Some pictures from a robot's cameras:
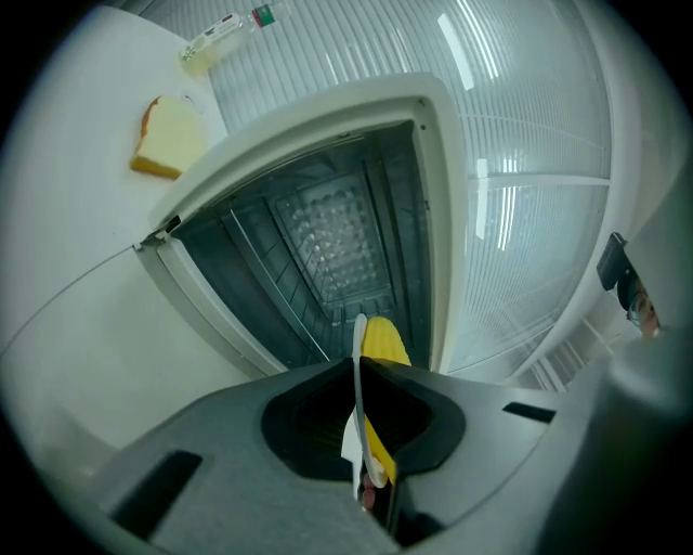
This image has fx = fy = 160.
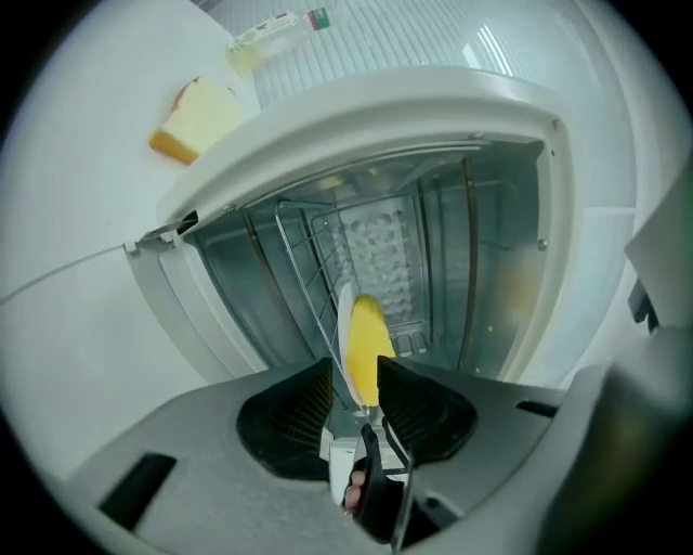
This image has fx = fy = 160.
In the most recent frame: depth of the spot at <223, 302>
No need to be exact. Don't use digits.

eleven centimetres

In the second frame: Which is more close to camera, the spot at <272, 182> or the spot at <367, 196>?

the spot at <272, 182>

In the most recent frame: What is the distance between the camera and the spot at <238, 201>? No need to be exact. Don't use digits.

seven centimetres

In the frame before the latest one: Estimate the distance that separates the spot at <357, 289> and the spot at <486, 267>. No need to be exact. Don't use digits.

forty-three centimetres

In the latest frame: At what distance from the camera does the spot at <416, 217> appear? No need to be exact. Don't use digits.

twenty-five centimetres

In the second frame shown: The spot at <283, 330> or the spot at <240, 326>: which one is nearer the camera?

the spot at <240, 326>

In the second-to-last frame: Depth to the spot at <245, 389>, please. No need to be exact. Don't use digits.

six centimetres

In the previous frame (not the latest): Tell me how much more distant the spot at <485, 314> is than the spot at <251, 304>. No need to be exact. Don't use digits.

thirty-eight centimetres

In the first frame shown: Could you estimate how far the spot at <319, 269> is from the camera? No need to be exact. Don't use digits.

thirty-eight centimetres

